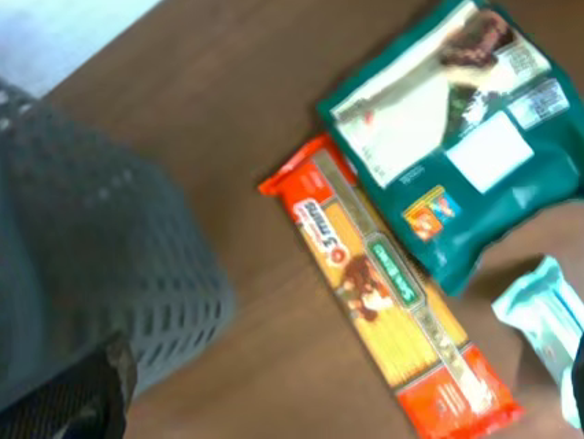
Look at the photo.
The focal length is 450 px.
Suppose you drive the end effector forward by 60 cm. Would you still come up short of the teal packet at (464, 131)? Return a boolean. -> False
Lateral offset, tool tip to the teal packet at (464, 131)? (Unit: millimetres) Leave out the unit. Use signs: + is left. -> -92
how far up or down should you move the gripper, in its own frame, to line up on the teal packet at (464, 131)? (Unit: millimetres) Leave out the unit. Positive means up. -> -41
